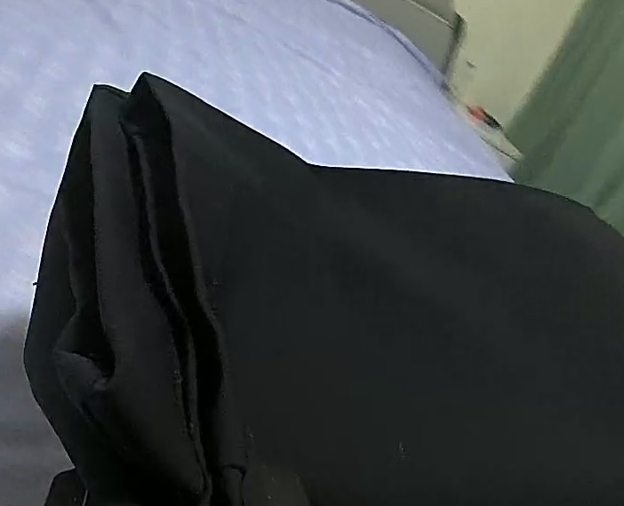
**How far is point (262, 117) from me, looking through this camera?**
Close to 70.2 centimeters.

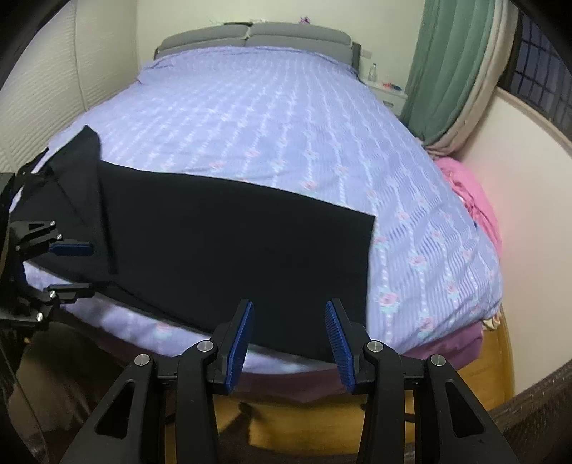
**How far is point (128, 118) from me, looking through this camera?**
Close to 52.3 centimeters.

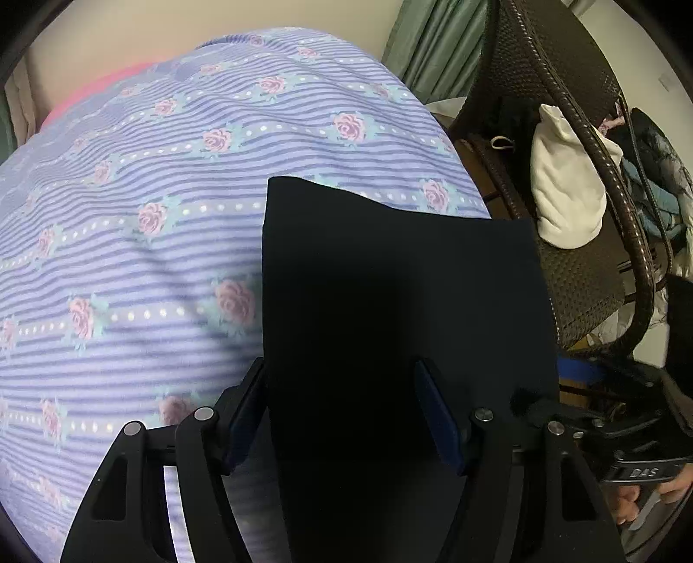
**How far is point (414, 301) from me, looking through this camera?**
Close to 12.6 centimeters.

